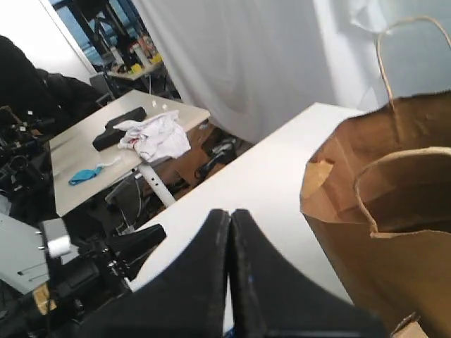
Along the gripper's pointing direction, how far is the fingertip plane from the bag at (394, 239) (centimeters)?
10.6

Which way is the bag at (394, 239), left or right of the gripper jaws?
right

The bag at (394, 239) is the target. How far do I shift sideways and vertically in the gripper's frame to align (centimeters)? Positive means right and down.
11.8, 6.6

